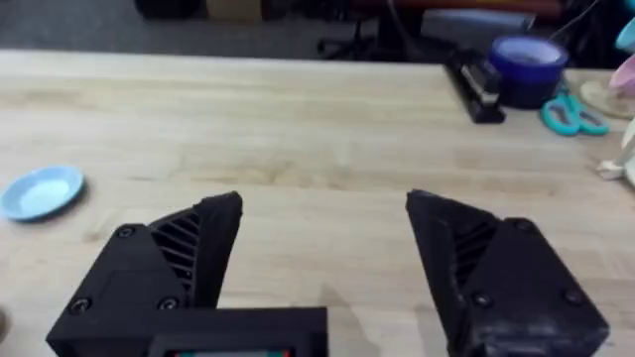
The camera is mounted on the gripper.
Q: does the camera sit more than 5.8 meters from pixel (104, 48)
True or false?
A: false
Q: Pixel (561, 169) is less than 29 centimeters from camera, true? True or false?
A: false
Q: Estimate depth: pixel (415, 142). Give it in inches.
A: 18.3
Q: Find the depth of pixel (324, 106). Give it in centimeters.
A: 52.9
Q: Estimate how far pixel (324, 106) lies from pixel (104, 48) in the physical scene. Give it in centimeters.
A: 293.3
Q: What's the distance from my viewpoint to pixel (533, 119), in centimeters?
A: 50.3
